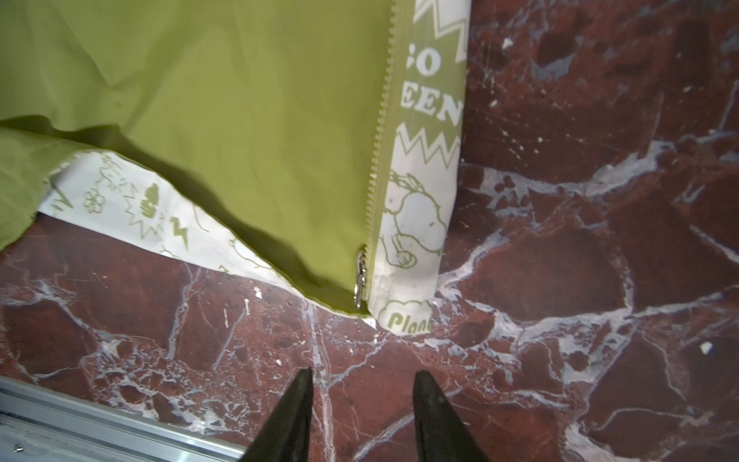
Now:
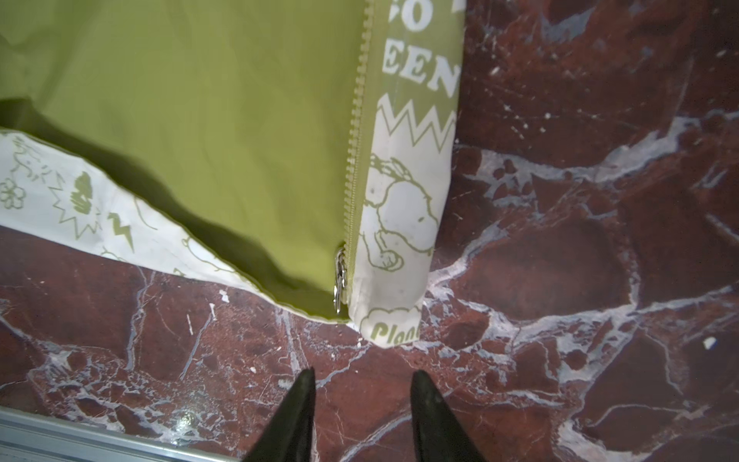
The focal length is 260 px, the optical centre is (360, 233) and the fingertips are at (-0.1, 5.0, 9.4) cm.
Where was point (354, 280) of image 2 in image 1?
[373, 278]
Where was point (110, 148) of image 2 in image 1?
[176, 165]
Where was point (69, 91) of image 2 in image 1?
[150, 119]
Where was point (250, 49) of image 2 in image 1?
[294, 88]
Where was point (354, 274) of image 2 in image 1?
[373, 272]
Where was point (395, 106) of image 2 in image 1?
[411, 133]
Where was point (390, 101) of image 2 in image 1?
[407, 129]
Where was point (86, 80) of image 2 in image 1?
[164, 111]
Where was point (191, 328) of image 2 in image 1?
[227, 321]
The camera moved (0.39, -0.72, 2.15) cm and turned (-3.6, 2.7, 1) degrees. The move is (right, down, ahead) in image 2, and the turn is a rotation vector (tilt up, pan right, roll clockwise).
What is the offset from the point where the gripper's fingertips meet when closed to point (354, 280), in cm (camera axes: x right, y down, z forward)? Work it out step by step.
Match in image 1: (373, 278)
Lens distortion: small
Without the rotation = (373, 278) rotated by (3.6, -2.7, -1) degrees = (361, 261)
Disparity in y = 261 - 280 = -19 px
Pixels from centre = 261 - 233 = 28 px
Depth = (focal length * move down - pixels from centre * move ahead) / disparity = (260 * (-0.72) - 28 * 2.15) / (-19) = (-187.2 - 60.2) / (-19) = -247.4 / (-19) = 13.0 cm
Right of the camera = (x - centre x) * depth / focal length = (354 - 360) * 13.0 / 260 = -0.3 cm
Down from the camera = (y - centre y) * depth / focal length = (280 - 233) * 13.0 / 260 = 2.4 cm
From the fingertips = (right, down, depth) - fingertips = (-0.3, 2.4, 13.0) - (-0.1, 5.0, 9.4) = (-0.2, -2.6, 3.6) cm
Would closing now pinch that exact spot? no
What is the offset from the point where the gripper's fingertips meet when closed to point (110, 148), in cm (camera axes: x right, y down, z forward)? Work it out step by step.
Match in image 1: (176, 165)
Lens distortion: small
Without the rotation = (176, 165) rotated by (3.6, -2.7, -1) degrees = (152, 148)
Disparity in x = 152 - 110 = 42 px
Pixels from centre = 152 - 360 = -208 px
Depth = (focal length * move right - pixels from centre * move ahead) / disparity = (260 * 0.39 - (-208) * 2.15) / 42 = (101.4 - (-447.2)) / 42 = 548.6 / 42 = 13.1 cm
Right of the camera: about -12.6 cm
Down from the camera: about -4.0 cm
From the fingertips = (right, down, depth) - fingertips = (-12.6, -4.0, 13.1) - (-0.1, 5.0, 9.4) = (-12.5, -9.0, 3.7) cm
Would closing now pinch that exact spot? no
